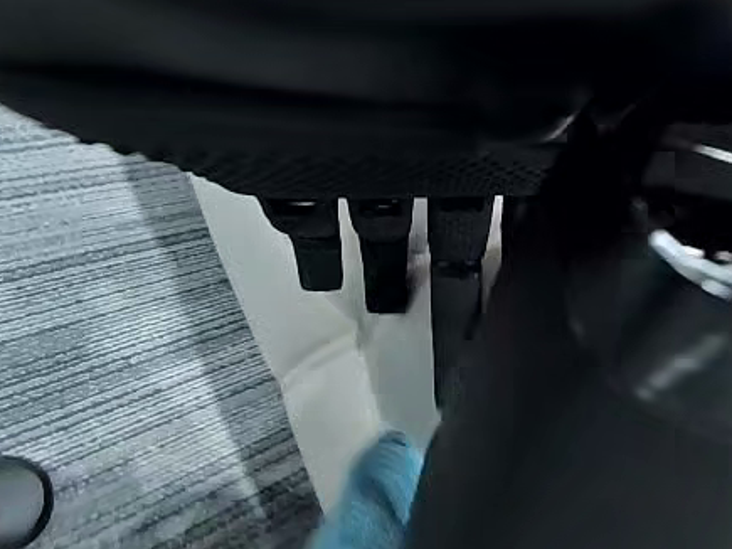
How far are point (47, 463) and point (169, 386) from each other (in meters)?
0.110

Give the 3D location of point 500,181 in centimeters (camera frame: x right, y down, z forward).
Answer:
(2.2, -1.5, 8.0)

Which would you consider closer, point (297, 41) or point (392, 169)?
point (297, 41)

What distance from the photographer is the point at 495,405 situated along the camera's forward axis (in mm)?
65

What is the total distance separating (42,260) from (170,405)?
0.616 feet

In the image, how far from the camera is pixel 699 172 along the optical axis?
2.19 inches

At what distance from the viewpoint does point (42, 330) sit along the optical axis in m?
0.523

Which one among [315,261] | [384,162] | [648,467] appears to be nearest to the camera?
[648,467]

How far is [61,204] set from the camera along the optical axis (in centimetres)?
56.0

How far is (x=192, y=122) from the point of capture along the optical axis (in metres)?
0.066

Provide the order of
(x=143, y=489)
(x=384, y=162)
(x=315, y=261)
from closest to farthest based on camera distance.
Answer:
(x=384, y=162) → (x=315, y=261) → (x=143, y=489)

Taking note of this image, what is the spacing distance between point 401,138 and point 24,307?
0.563 meters

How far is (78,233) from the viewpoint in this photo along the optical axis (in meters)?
0.556

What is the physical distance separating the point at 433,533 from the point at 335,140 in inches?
2.34

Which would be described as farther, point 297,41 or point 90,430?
point 90,430

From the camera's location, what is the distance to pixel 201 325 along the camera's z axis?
1.836 feet

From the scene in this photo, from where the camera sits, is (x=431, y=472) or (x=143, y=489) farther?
(x=143, y=489)

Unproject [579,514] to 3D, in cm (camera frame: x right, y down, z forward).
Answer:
(2.5, 2.8, 5.9)

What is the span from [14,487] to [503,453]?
0.502 meters

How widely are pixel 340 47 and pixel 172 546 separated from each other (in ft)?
1.762

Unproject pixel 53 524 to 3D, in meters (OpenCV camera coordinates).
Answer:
(-0.260, 0.209, 0.475)

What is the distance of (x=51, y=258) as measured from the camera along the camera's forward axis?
0.543 metres

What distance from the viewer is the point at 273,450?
20.87 inches
